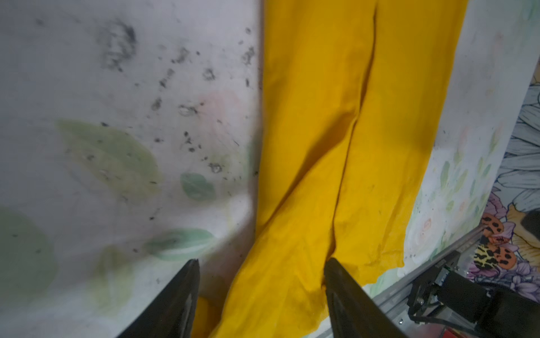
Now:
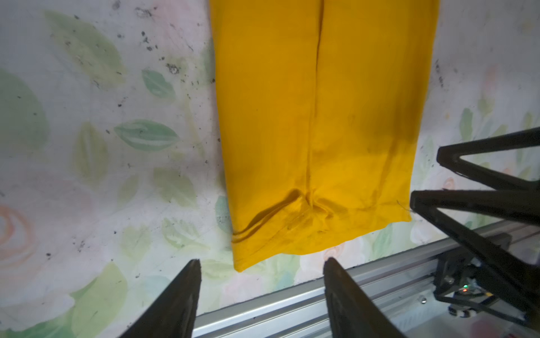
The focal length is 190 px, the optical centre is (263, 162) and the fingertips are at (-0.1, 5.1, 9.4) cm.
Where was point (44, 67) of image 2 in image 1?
[55, 191]
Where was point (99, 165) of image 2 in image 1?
[122, 290]
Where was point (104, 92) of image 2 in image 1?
[133, 207]
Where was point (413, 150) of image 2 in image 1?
[412, 204]
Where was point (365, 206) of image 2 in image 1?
[371, 260]
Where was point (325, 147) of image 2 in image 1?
[348, 217]
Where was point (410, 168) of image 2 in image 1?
[408, 220]
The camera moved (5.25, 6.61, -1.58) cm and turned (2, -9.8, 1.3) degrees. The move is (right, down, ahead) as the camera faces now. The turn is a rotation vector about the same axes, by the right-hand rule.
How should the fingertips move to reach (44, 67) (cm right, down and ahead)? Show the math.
In image 1: (55, 191)
Lens distortion: small
With the camera's turn undone = (55, 191) rotated by (-2, 9.8, -1.3) degrees = (115, 197)
Shift in y = 197 - 67 = 130 px
Pixels from centre = 197 - 162 = 35 px
Depth = (focal length * move down - pixels from centre * move ahead) / shift = (190 * 6.61 - 35 * (-1.58)) / 130 = (1255.9 - (-55.3)) / 130 = 1311.2 / 130 = 10.1 cm
Right of the camera: about -11.7 cm
Down from the camera: about -4.8 cm
Offset = (right, down, depth) - fingertips = (-11.7, -4.8, 10.1) - (-0.1, 5.1, 9.4) = (-11.6, -9.9, 0.7) cm
Would the fingertips close on that exact spot? no
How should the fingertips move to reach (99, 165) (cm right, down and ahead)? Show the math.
In image 1: (122, 290)
Lens distortion: small
With the camera's turn undone = (122, 290) rotated by (-2, 9.8, -1.3) degrees = (167, 289)
Shift in y = 289 - 165 = 124 px
Pixels from centre = 289 - 162 = 127 px
Depth = (focal length * move down - pixels from centre * move ahead) / shift = (190 * 6.61 - 127 * (-1.58)) / 124 = (1255.9 - (-200.66)) / 124 = 1456.56 / 124 = 11.7 cm
Right of the camera = (x - centre x) * depth / focal length = (99 - 263) * 11.7 / 190 = -10.1 cm
Down from the camera = (y - centre y) * depth / focal length = (165 - 162) * 11.7 / 190 = 0.2 cm
Offset = (right, down, depth) - fingertips = (-10.1, 0.2, 11.7) - (-0.1, 5.1, 9.4) = (-10.0, -4.9, 2.3) cm
Would the fingertips close on that exact spot? no
